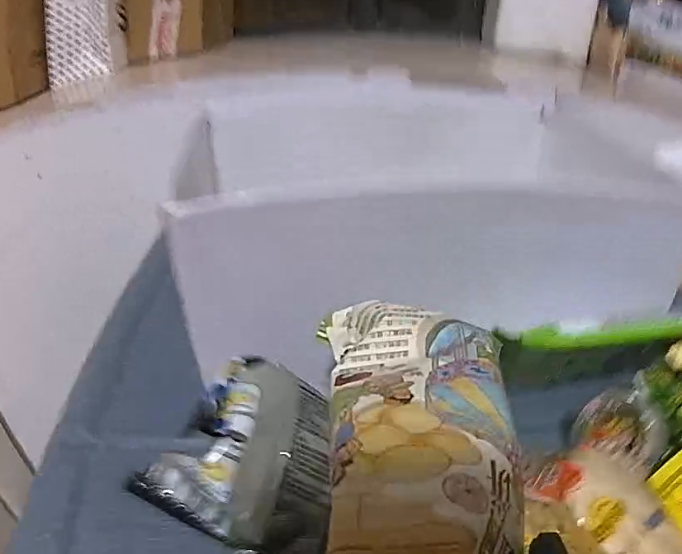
(1) What is the direct line distance between the chip bag located at 418,503 and the grey packet located at 237,453? In mm, please. A rough figure will do. Just the number.
Solution: 98
(2) How far is the grey packet located at 237,453 from where the picture was taken? In mm, please. A rough figure will do. Just the number.
Solution: 175
(3) How far from the camera would you say the chip bag located at 418,503 is? In mm, please. A rough figure will do. Just the number.
Solution: 95
(4) The spot at pixel 567,212 is how far from the camera? In mm, please. A rough figure will do. Just the number.
Solution: 227
